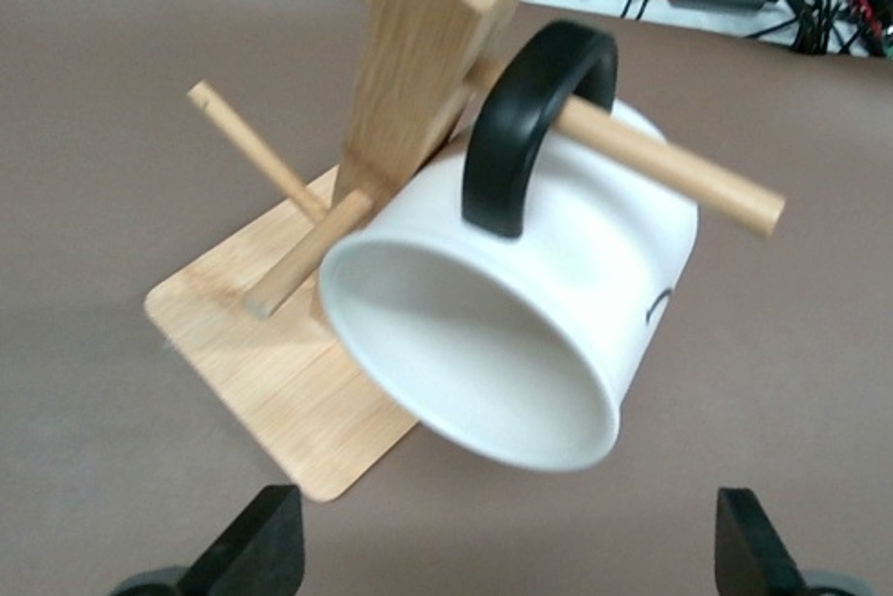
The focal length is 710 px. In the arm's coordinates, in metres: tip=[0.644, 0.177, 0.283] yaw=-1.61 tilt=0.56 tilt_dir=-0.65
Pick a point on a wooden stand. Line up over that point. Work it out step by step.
Wooden stand: at (431, 37)
Going straight down, the gripper lands at: (378, 528)
Offset right in the picture ≈ -0.030 m, ignoring height (the point only appears right of the landing spot because of the viewpoint)
Offset up in the picture ≈ 0.101 m
Picture right, in the arm's axes = (cos(yaw), sin(yaw)) = (cos(-1.61), sin(-1.61)) = (-0.039, -0.999)
Picture up, in the arm's axes = (-sin(yaw), cos(yaw)) = (0.999, -0.039)
Move = offset right × picture right + offset up × picture up = -0.030 × (-0.039, -0.999) + 0.101 × (0.999, -0.039) = (0.102, 0.026) m
Goal = tip + move = (0.644, 0.177) + (0.102, 0.026) = (0.746, 0.203) m
Length of the move = √(0.102² + 0.026²) = 0.105 m
Lined up before the move (within 0.02 m)? 0.105 ≥ 0.02, so no
